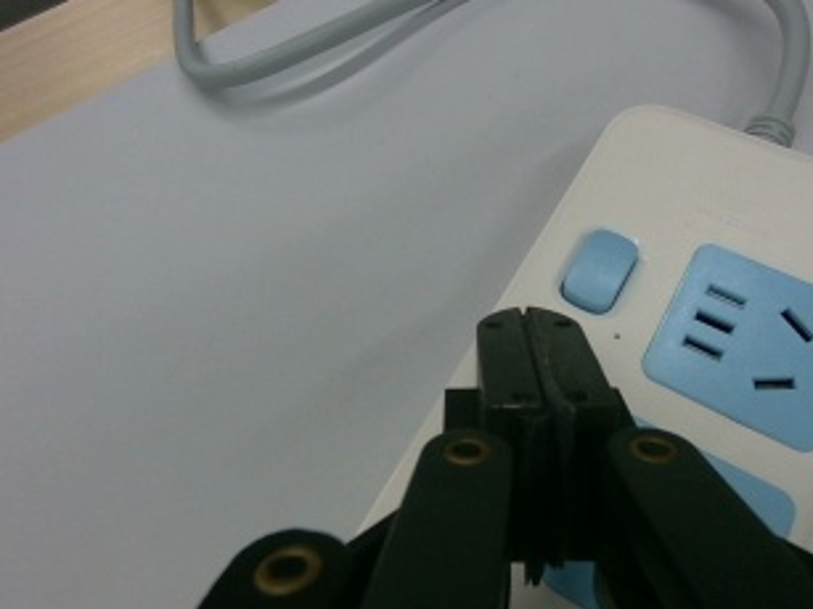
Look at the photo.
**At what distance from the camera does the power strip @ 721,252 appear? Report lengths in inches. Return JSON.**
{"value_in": 4.8}

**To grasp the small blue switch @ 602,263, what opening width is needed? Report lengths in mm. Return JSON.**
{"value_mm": 12}

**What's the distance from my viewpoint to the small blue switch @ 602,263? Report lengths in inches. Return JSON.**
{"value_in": 4.8}

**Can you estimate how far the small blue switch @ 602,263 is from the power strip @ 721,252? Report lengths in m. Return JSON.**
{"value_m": 0.026}

